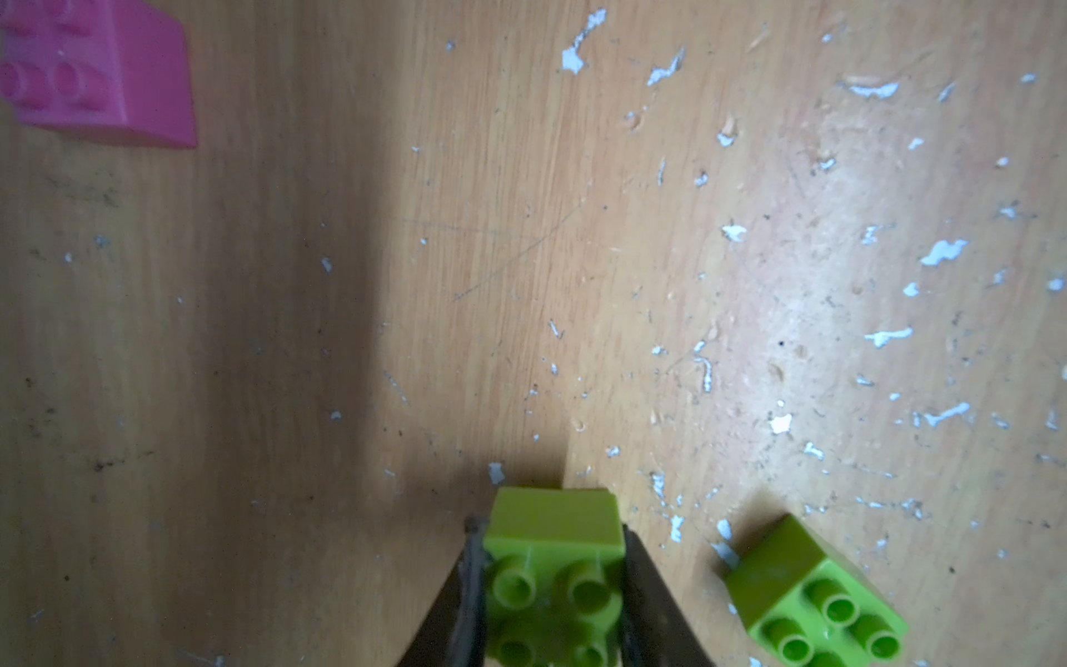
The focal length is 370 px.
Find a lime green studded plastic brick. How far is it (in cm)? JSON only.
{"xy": [553, 543], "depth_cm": 7.9}
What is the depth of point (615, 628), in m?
0.081
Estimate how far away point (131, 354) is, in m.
0.124
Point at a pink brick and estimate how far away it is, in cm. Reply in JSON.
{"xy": [116, 43], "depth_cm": 9.0}
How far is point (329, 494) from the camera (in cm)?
12.8
